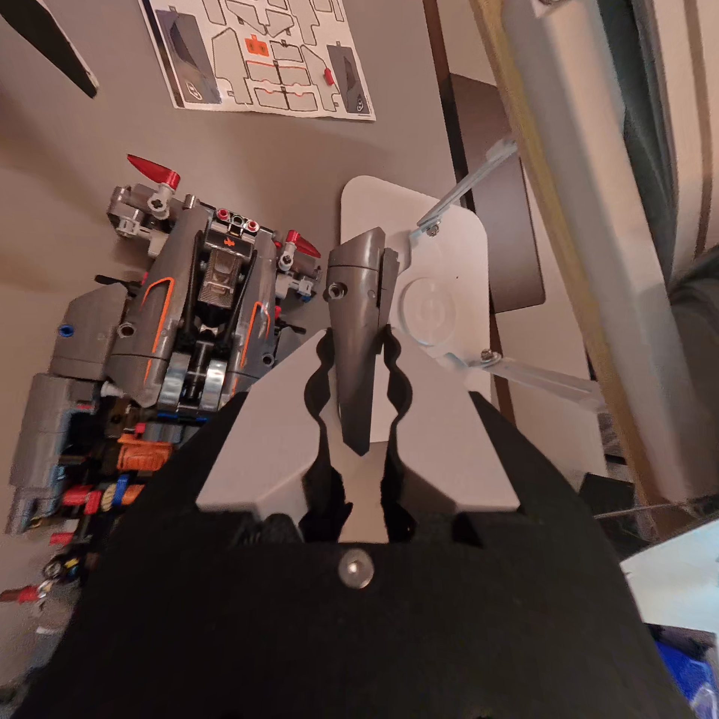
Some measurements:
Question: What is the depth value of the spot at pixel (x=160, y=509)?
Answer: approx. 61 millimetres

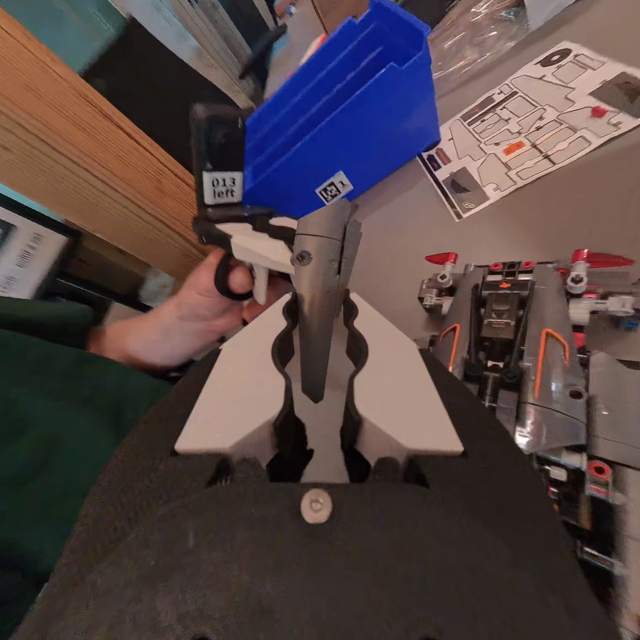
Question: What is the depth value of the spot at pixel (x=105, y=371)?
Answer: approx. 323 millimetres

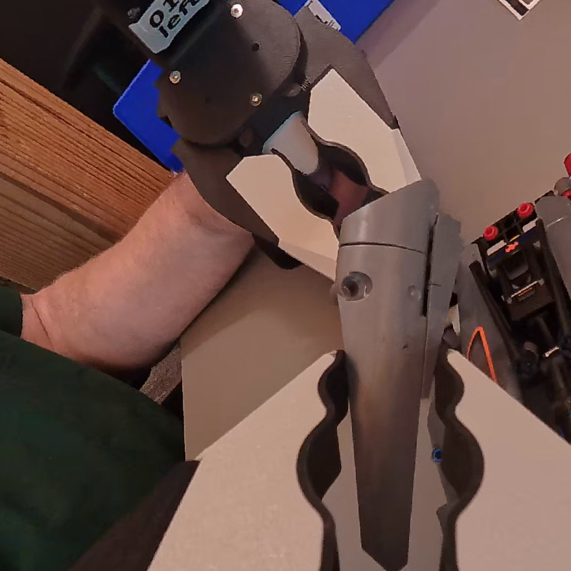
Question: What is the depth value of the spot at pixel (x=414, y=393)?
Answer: approx. 134 millimetres

